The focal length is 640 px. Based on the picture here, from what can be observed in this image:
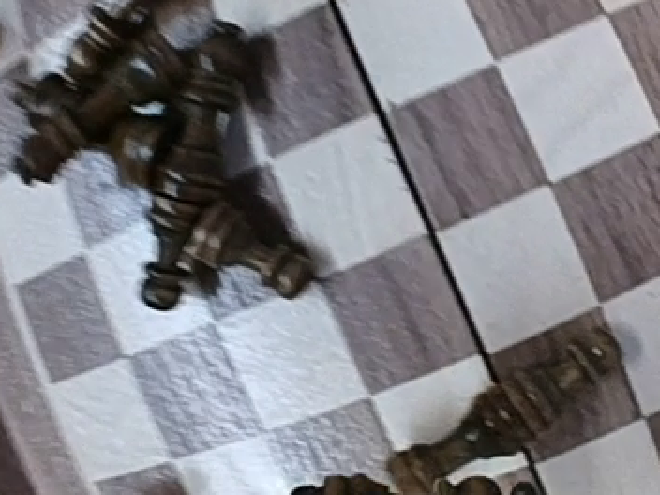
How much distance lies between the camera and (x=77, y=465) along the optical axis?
173mm

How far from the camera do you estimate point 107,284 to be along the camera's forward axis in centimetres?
16.6

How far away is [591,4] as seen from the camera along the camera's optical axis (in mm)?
132

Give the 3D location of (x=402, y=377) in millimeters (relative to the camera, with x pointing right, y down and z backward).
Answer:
(17, 31, -148)

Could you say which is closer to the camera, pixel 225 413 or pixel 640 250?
pixel 640 250

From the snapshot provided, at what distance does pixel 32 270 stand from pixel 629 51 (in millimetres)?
169

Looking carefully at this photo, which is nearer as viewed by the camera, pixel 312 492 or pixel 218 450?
pixel 312 492

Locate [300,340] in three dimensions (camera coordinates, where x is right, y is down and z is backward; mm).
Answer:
(-7, 22, -154)

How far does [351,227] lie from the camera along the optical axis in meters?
0.149

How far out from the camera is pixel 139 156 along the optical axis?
0.468 feet

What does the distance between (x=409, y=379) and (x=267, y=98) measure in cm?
7.5

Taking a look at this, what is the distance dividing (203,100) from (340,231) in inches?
1.72

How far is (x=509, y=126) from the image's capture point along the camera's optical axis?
0.139m

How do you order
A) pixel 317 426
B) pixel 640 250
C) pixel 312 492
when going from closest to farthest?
pixel 312 492
pixel 640 250
pixel 317 426

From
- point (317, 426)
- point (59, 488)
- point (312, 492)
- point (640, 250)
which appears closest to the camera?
point (312, 492)

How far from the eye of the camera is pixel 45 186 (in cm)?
16.9

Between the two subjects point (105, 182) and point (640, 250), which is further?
point (105, 182)

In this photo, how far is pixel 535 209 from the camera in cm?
13.9

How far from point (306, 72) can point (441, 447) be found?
92 millimetres

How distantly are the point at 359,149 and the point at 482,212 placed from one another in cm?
3.2

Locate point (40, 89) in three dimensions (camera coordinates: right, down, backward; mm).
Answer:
(-77, -39, -152)

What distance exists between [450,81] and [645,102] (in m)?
0.046

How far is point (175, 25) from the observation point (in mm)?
156
